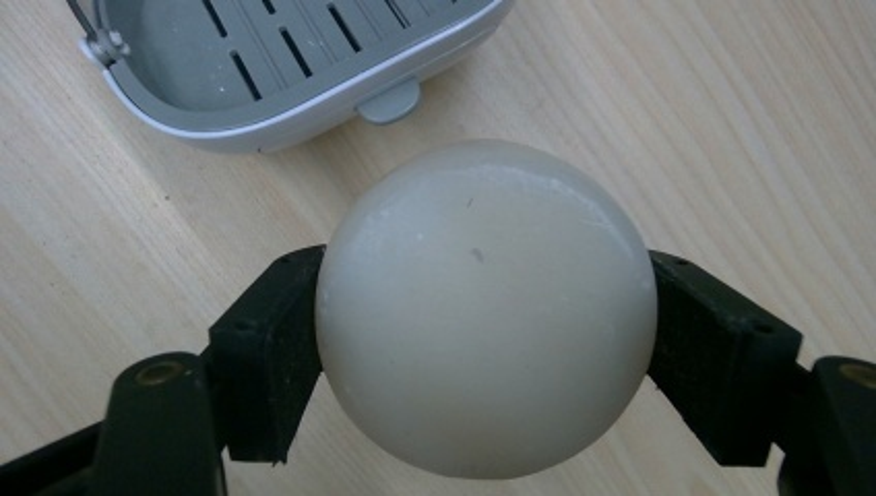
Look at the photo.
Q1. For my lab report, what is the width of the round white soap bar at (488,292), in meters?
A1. 0.061 meters

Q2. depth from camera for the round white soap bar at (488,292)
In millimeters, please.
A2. 76 millimeters

